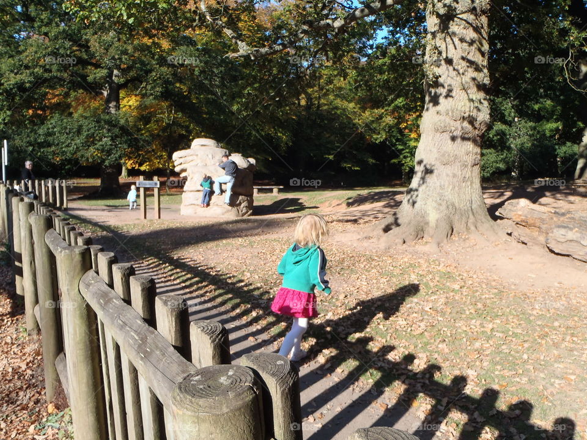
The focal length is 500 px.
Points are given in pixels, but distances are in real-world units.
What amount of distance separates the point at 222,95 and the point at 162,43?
16.0 ft

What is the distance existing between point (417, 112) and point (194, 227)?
34.4 ft

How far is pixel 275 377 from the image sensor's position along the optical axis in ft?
4.83

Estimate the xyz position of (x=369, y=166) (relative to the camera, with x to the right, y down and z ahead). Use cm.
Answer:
(617, -434, 4066)

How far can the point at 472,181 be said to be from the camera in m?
10.0

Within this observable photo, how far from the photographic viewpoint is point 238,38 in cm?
1064

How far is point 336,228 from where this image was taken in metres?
12.2

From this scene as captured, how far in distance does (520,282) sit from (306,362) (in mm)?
4202

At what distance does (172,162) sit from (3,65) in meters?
10.8

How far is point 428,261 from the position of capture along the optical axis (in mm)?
8680

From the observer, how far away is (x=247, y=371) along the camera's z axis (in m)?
1.49

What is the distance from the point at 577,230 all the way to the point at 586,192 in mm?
6875

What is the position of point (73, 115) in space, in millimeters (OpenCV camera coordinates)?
(-12636, -6011, 28750)

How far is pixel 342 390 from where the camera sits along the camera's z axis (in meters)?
4.40

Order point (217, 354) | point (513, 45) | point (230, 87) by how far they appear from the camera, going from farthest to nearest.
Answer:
1. point (230, 87)
2. point (513, 45)
3. point (217, 354)

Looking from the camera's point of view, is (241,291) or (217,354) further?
(241,291)

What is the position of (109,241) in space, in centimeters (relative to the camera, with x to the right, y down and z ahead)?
(-426, 50, 1160)

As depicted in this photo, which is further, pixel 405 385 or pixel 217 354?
pixel 405 385

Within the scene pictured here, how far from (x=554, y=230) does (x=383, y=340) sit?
467 cm

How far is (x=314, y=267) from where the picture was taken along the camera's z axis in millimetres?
4602

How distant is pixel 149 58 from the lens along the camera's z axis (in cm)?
2348

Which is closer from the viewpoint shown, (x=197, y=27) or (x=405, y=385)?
(x=405, y=385)

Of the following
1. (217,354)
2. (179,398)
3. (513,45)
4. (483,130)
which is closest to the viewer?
(179,398)
